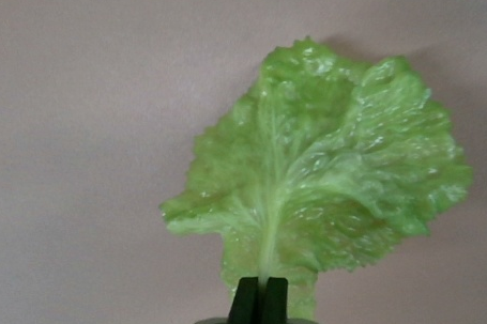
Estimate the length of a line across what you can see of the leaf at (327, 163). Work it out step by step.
Actual size: about 12.2 cm
Edges: (221, 270), (416, 75)
Size in the image = sqrt((416 - 221)^2 + (270 - 75)^2) = 276 px
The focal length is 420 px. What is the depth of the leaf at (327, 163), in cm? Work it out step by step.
Depth = focal length * actual size / size in the image = 420 * 12.2 / 276 = 18.6 cm
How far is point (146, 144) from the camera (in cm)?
26.6
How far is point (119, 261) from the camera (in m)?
0.293
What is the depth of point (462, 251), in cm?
24.9
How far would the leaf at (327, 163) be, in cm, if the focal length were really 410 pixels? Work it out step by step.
Depth = focal length * actual size / size in the image = 410 * 12.2 / 276 = 18.1 cm
